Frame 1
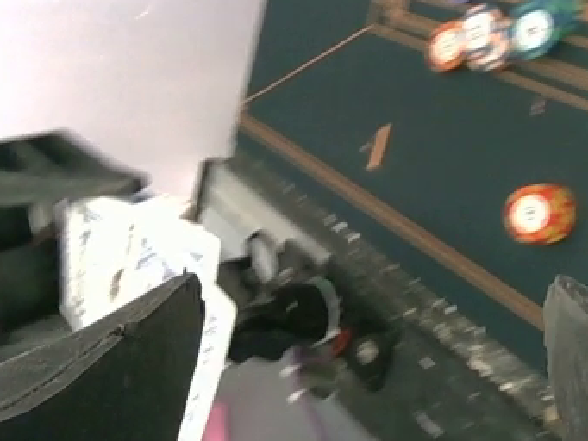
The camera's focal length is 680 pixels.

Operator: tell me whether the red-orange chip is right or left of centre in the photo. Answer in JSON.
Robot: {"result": "right"}
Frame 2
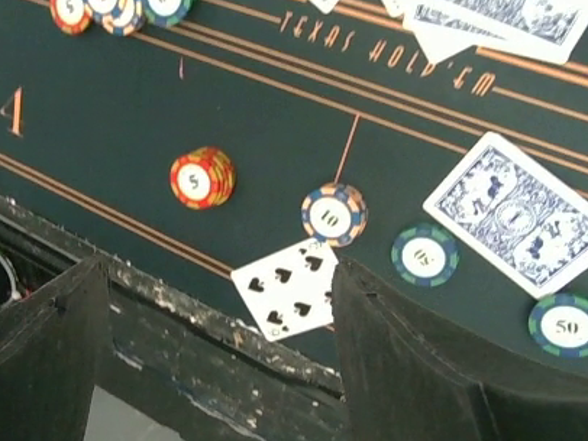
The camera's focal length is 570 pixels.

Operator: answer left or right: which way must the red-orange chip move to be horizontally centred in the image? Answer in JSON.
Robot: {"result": "right"}
